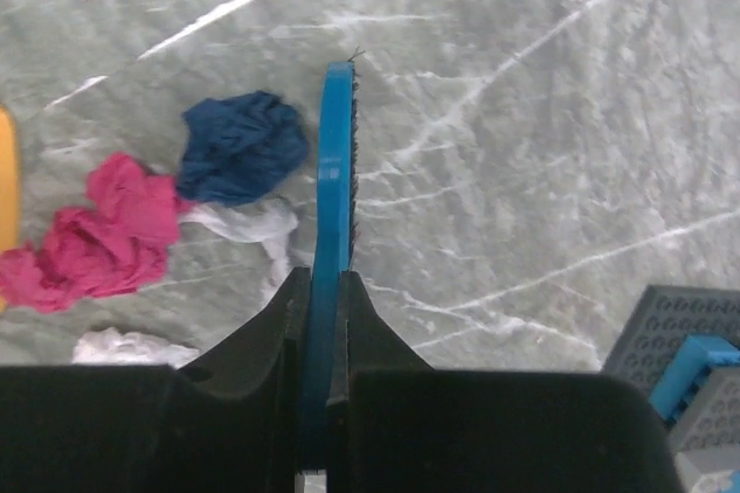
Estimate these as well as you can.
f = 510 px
Q1. Would the dark blue scrap @ (248, 145) go between two walls 5 inches apart? Return a boolean.
A1. true

Q2. Of the dark blue scrap @ (248, 145) and the blue hand brush, which one is farther from the camera?
A2. the dark blue scrap

Q3. If I drew a straight line from the dark blue scrap @ (248, 145) to the blue hand brush @ (331, 266), how long would it be?
A3. about 3.3 inches

